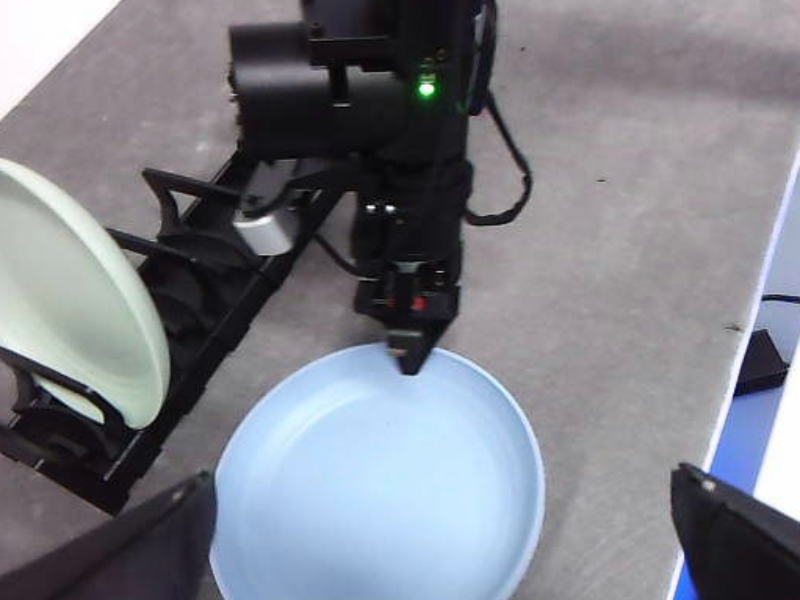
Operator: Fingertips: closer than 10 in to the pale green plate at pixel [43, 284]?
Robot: nope
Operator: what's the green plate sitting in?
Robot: it's standing in a black slotted rack.
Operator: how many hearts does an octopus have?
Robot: three hearts
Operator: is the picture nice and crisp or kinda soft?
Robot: it's a bit soft and grainy, but the main objects are still easy to make out.
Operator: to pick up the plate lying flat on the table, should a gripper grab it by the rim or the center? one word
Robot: rim
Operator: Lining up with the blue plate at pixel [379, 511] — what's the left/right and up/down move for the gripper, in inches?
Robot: 1.6 in left and 6.9 in down
